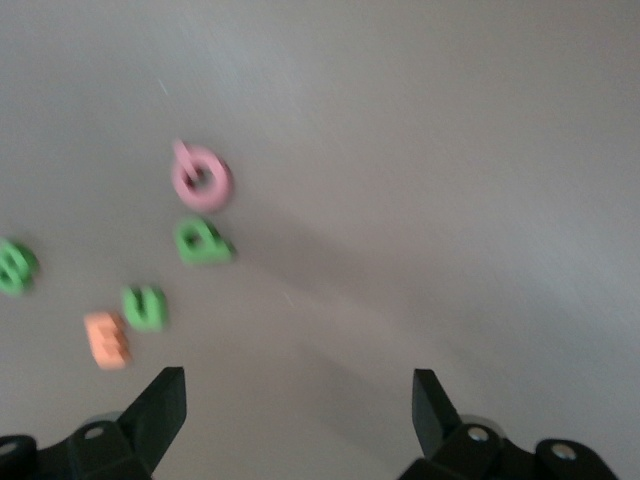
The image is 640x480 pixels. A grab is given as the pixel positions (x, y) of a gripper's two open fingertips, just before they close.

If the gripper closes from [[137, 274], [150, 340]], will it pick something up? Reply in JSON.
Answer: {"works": true}

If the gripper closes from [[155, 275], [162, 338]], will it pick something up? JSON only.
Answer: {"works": true}

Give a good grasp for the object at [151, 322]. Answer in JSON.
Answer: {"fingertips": [[138, 275], [156, 339]]}

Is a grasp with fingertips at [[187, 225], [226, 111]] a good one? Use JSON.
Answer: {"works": false, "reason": "blocked"}

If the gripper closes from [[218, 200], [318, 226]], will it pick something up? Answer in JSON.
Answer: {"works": false, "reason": "finger_hits_object"}

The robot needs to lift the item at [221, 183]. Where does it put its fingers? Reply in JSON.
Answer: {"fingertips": [[156, 210], [255, 146]]}

